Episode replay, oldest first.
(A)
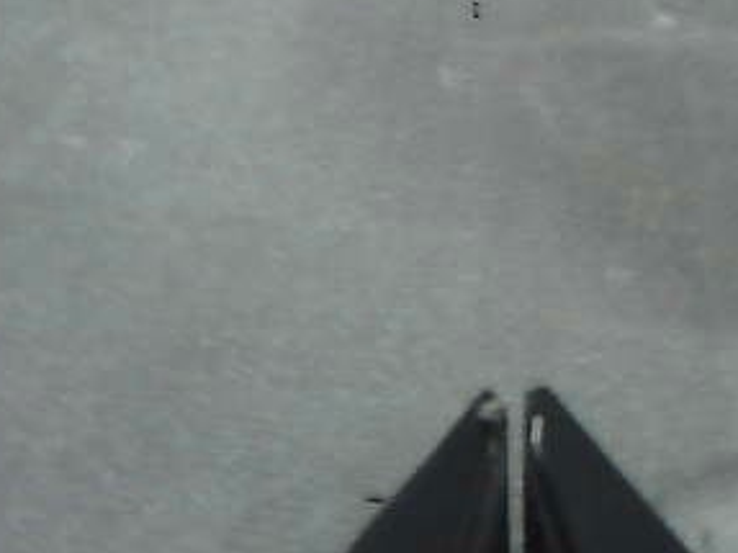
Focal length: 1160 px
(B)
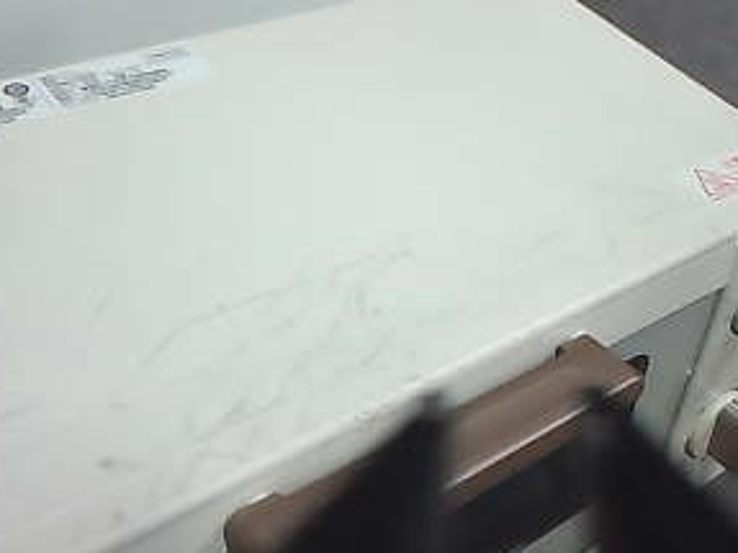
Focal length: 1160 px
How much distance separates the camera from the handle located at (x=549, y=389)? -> 36.6 centimeters
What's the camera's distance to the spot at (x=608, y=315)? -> 39.1 centimeters
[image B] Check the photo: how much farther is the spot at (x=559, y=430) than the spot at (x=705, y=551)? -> 27.1 centimeters
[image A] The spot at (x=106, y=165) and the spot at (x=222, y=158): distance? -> 3.3 centimeters
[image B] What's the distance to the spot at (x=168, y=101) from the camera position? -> 44.9 centimeters
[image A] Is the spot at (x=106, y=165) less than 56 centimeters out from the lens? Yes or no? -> yes
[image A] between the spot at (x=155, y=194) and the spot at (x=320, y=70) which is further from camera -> the spot at (x=320, y=70)
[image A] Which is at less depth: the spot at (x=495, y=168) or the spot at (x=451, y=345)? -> the spot at (x=451, y=345)
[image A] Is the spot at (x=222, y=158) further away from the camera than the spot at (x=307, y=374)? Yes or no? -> yes
